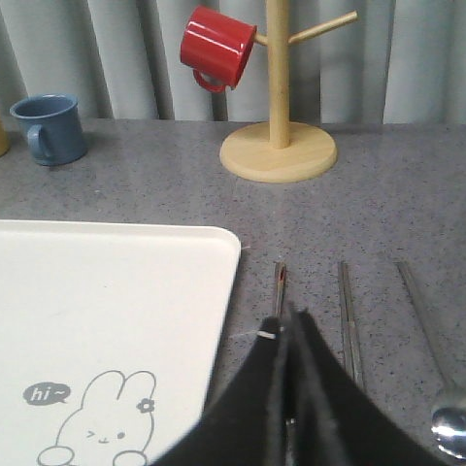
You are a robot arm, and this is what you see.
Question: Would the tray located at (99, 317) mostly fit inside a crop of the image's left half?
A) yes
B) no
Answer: A

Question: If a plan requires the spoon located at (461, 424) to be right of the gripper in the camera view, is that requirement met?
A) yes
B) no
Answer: A

